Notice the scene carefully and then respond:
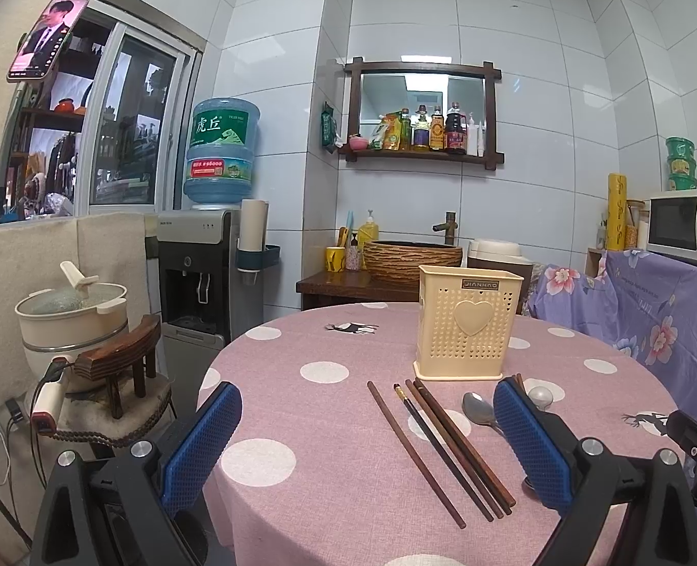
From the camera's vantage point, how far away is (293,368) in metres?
0.449

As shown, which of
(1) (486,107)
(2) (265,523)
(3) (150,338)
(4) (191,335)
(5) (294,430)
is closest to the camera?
(2) (265,523)

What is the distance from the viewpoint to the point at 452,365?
0.414m

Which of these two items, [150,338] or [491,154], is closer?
[150,338]

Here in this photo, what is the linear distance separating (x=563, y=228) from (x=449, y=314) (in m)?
1.277

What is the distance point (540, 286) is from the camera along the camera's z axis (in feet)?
3.067

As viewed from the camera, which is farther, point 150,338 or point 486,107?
point 486,107

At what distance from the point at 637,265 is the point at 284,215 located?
1.369m

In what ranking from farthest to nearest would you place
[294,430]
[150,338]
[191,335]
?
1. [191,335]
2. [150,338]
3. [294,430]

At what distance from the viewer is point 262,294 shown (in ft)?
3.990

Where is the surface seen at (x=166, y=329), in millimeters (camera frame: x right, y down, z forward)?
(-684, 168, 1028)

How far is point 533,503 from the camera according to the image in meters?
0.180

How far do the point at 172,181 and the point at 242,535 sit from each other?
1247mm

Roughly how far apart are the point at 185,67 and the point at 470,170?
1.361m

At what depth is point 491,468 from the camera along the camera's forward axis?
233 millimetres

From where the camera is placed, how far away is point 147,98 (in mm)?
882

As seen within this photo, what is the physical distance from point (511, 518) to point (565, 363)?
0.379m

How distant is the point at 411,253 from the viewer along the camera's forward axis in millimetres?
1029

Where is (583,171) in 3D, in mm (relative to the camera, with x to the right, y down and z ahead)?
(1149, -566, 1164)

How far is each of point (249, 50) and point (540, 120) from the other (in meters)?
1.407

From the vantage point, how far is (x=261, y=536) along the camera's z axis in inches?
6.76

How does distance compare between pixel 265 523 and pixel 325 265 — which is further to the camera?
pixel 325 265

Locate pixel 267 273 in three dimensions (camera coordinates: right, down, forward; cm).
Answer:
(-31.9, -3.7, 121.0)
